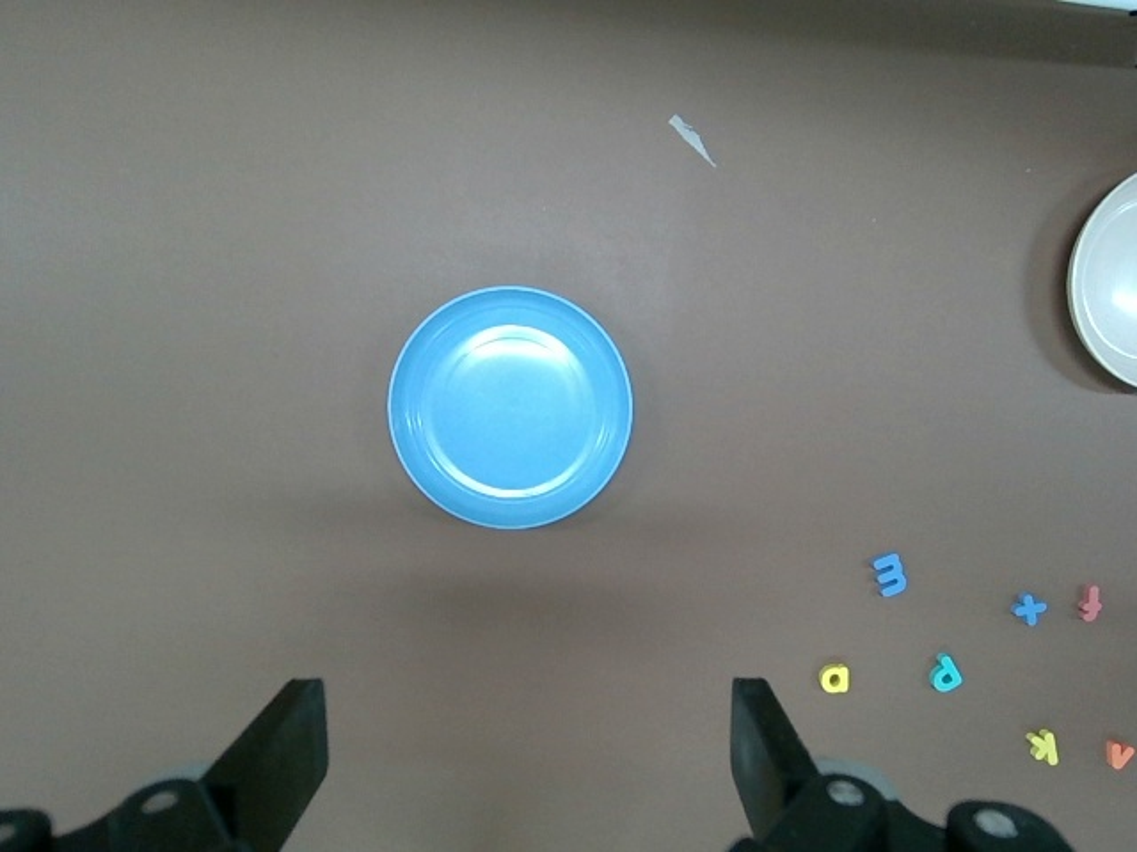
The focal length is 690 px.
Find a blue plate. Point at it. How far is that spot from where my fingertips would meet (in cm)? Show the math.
Where the fingertips would meet: pixel (530, 693), depth ≈ 16.4 cm
Blue plate: pixel (510, 389), depth ≈ 57.3 cm
Forward = object depth − fingertip depth = 57.3 − 16.4 = 40.9 cm
Right of the fingertips ≈ -4.2 cm
Down from the fingertips ≈ -9.9 cm
Distance = √(forward² + right² + down²) = √(40.9² + (-4.2)² + (-9.9)²) = 42.3 cm
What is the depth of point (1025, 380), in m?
0.61
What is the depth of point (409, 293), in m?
0.57
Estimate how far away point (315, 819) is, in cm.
60.8
